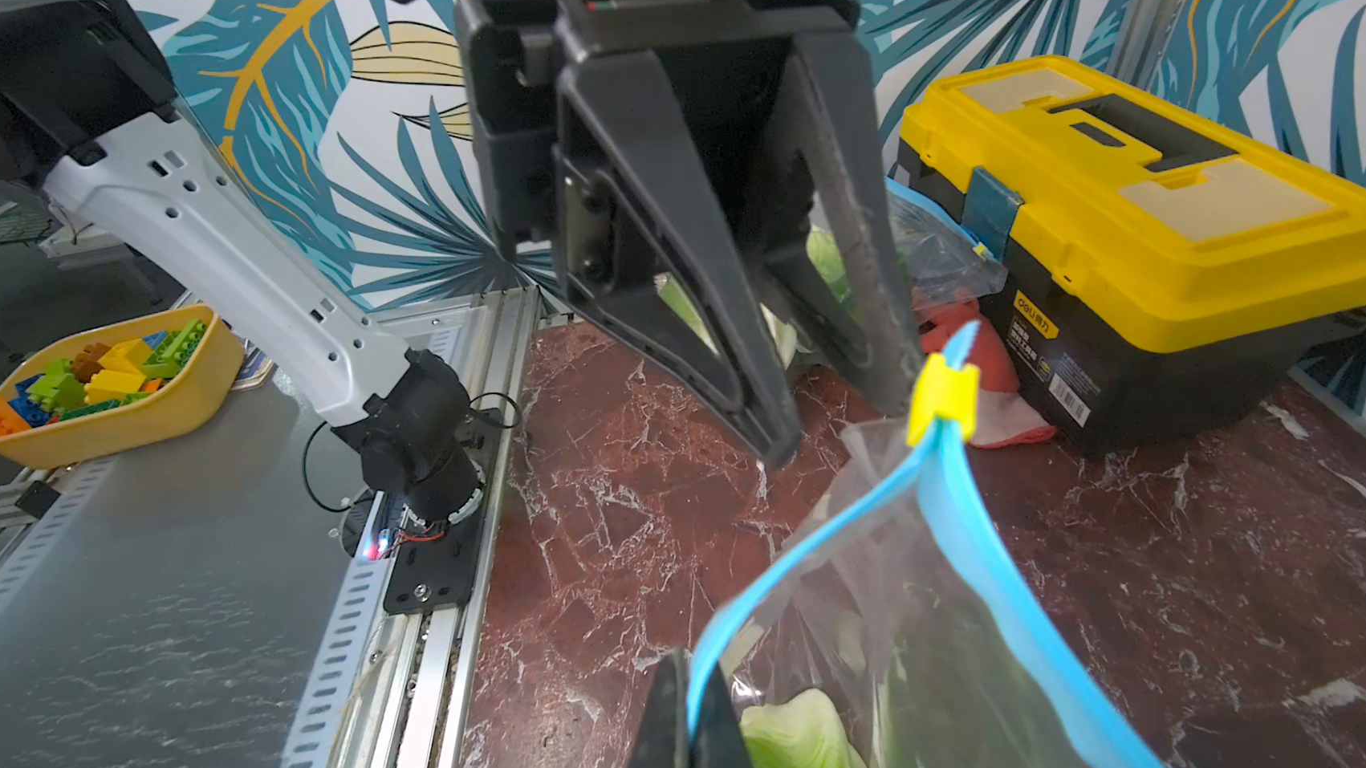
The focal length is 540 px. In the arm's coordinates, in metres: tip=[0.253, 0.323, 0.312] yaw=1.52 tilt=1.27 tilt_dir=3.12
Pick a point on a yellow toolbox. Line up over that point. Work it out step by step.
Yellow toolbox: at (1192, 255)
Where the gripper would land: below the image
Offset right in the image ≈ 0.295 m
Offset up in the image ≈ 0.251 m
Image right, in the arm's axes = (cos(yaw), sin(yaw)) = (cos(1.52), sin(1.52)) = (0.051, 0.999)
Image up, in the arm's axes = (-sin(yaw), cos(yaw)) = (-0.999, 0.051)
Move = offset right × image right + offset up × image up = 0.295 × (0.051, 0.999) + 0.251 × (-0.999, 0.051) = (-0.236, 0.308) m
Target = tip + move = (0.253, 0.323) + (-0.236, 0.308) = (0.017, 0.631) m
Distance to move = √((-0.236)² + 0.308²) = 0.388 m
Lined up to begin with (within 0.02 m)? 0.388 ≥ 0.02, so no
